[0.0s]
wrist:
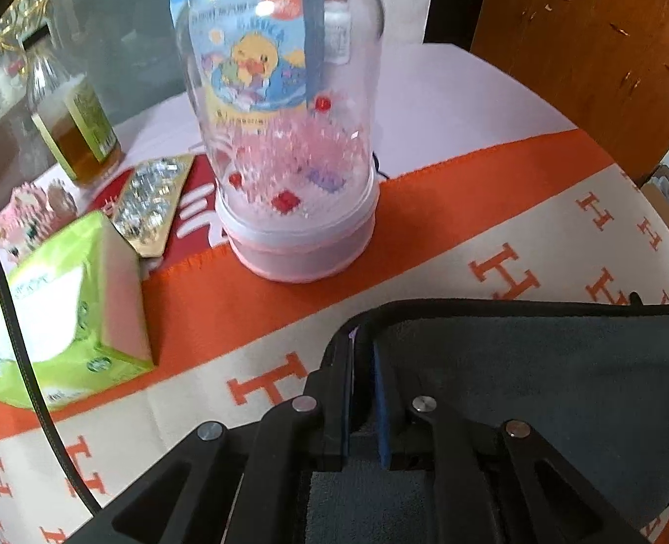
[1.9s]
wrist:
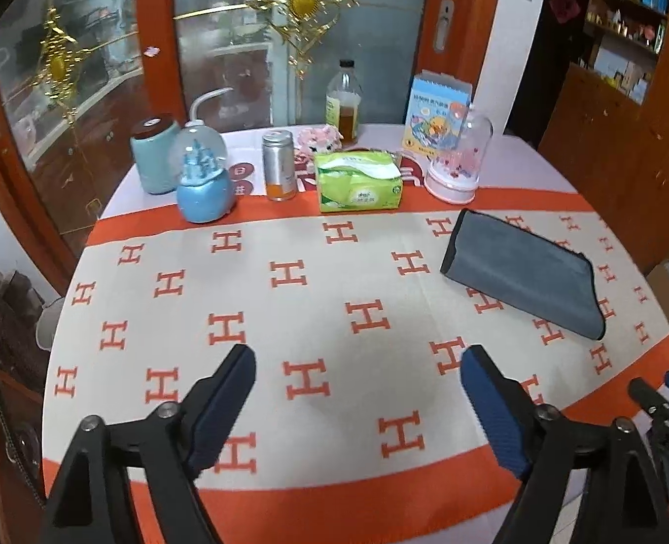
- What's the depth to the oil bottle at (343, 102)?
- approx. 0.552 metres
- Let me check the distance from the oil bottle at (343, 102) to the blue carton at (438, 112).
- approx. 0.201 metres
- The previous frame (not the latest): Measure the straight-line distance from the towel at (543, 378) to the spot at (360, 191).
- approx. 0.160 metres
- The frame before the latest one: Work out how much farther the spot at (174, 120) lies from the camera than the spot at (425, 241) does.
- approx. 0.091 metres
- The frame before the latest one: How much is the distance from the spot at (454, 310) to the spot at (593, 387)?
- approx. 0.119 metres
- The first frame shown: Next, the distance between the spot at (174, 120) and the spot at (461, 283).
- approx. 0.358 metres
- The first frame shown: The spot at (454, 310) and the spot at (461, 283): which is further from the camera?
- the spot at (461, 283)
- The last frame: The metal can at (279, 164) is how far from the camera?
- approx. 0.459 metres
